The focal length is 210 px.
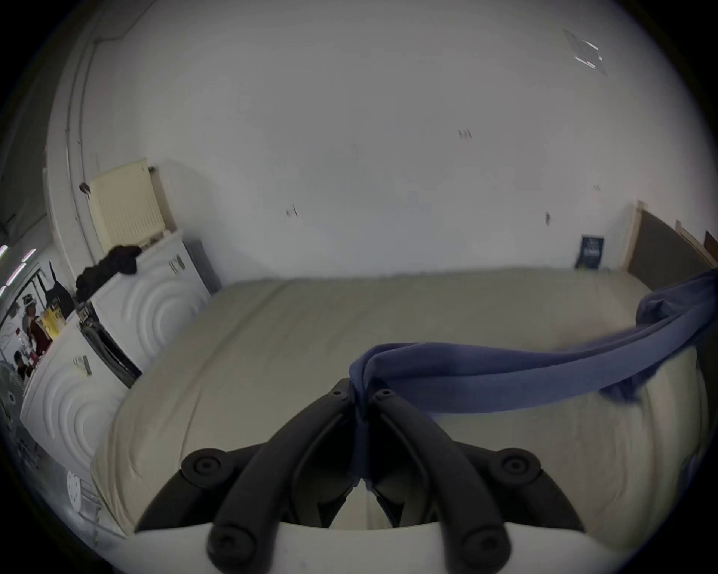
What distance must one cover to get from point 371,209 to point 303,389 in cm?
61.6

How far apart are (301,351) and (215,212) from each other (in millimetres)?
848

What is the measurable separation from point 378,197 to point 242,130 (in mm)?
615

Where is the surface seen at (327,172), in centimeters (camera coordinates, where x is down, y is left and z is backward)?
(-41.1, 11.5, -67.9)

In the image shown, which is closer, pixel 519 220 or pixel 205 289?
pixel 519 220

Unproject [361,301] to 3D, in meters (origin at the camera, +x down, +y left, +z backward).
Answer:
(0.038, -0.006, -0.573)

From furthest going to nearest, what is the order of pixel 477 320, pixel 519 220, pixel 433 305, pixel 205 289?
pixel 205 289, pixel 519 220, pixel 433 305, pixel 477 320

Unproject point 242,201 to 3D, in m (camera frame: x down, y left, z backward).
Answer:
(-0.376, 0.509, -0.790)

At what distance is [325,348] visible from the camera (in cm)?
45.9

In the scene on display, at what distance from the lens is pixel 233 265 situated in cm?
101.4

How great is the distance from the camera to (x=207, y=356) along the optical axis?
486mm

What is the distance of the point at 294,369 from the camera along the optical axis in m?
0.42

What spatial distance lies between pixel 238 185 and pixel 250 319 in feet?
1.92

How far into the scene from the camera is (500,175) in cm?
53.0

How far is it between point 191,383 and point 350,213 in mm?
754

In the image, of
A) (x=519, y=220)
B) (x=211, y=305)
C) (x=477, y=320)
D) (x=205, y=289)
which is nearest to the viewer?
(x=477, y=320)

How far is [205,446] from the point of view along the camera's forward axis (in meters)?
0.27

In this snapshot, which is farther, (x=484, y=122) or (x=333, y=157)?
(x=333, y=157)

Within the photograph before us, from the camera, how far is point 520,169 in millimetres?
498

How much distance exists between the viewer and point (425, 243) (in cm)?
75.4

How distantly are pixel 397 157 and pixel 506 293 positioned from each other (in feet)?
1.75

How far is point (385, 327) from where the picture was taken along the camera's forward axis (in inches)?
18.76

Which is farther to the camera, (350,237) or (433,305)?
(350,237)
